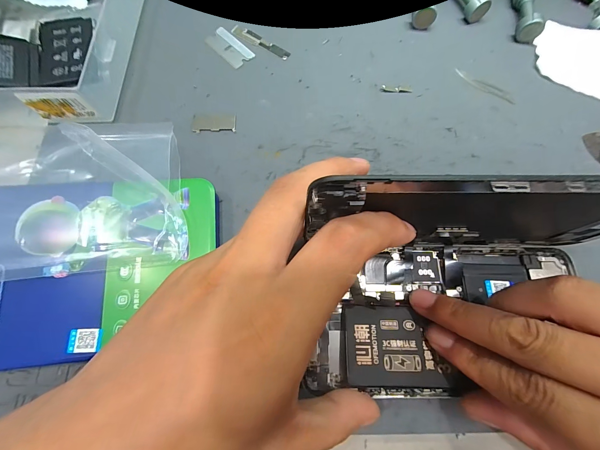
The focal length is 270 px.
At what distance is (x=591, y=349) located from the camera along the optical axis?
91 millimetres

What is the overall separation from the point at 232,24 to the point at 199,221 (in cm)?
16.8

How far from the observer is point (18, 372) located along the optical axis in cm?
13.8

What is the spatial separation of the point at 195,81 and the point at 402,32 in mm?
165

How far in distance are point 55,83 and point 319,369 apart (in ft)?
0.810

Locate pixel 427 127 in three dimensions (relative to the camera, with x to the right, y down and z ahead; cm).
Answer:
(8.9, -6.8, 18.7)

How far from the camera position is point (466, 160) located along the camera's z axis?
7.05 inches

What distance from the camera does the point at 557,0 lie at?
0.233 metres

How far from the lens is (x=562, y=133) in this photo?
189mm

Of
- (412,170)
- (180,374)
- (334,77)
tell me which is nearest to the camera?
(180,374)

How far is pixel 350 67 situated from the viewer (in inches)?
7.90

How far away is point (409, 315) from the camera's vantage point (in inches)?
5.59

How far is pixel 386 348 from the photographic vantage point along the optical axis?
0.135 metres

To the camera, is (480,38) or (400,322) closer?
(400,322)

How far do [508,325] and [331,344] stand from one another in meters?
0.078

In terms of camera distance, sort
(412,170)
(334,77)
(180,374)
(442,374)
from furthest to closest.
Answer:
(334,77) → (412,170) → (442,374) → (180,374)

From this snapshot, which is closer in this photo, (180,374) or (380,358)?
(180,374)

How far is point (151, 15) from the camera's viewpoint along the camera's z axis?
0.212 meters

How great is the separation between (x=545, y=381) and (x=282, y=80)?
8.52 inches

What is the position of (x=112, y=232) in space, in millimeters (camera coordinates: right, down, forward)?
(-95, 4, 137)

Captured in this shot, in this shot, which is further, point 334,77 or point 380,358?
point 334,77

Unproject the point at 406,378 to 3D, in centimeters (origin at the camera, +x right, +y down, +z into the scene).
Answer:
(5.3, 7.6, 13.2)

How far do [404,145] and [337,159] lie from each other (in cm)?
8.4
